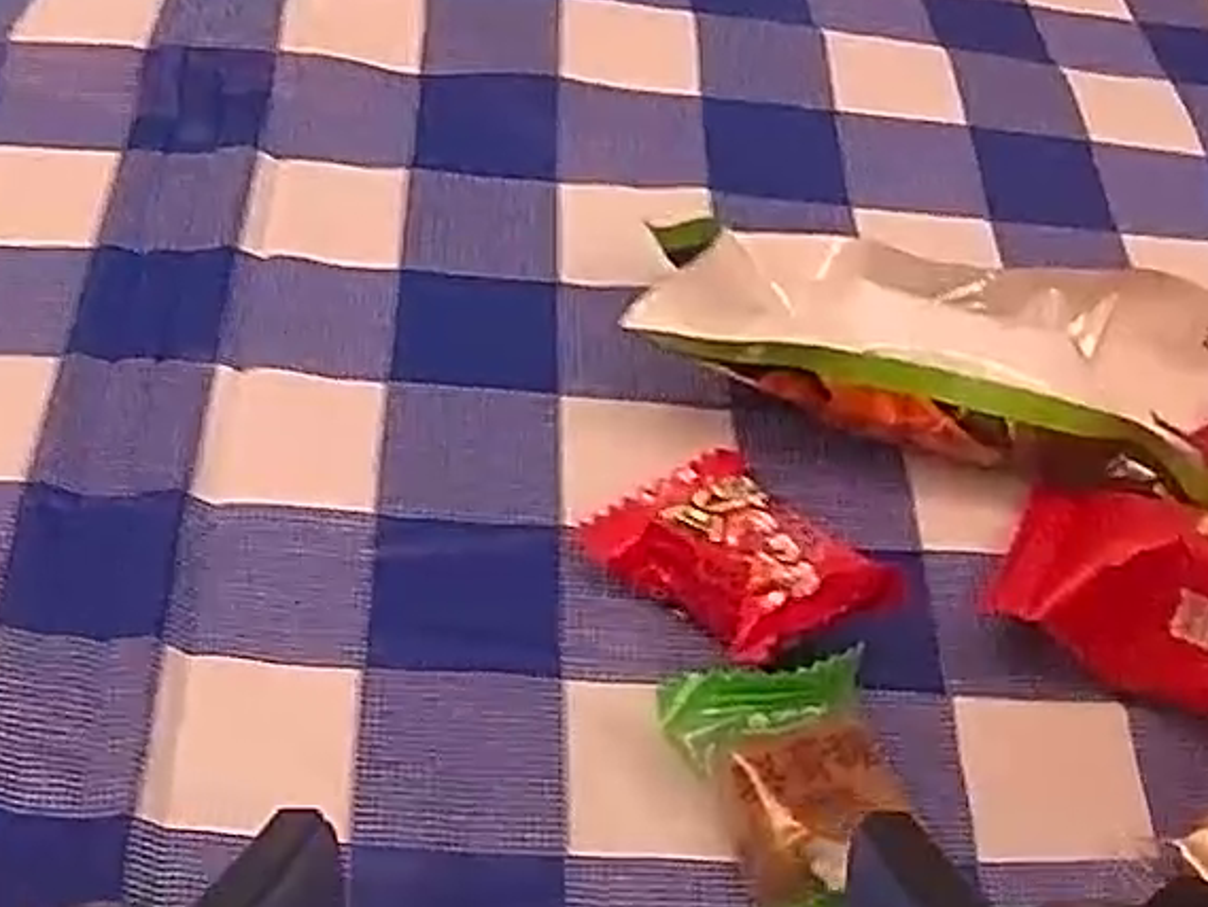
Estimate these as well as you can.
**Question:** If you cut the photo vertically between the small red candy at (741,551) and the silver-and-green pouch, would the silver-and-green pouch be on the right-hand piece?
A: no B: yes
**Answer:** B

**Question:** To drag a cursor across this photo from the silver-and-green pouch to the small red candy at (741,551), which way would you move the mouse, right or left?
A: left B: right
**Answer:** A

**Question:** If this photo were rotated 90 degrees clockwise, would the green-wrapped candy at (795,784) end up nearer the bottom or top?
A: top B: bottom
**Answer:** B

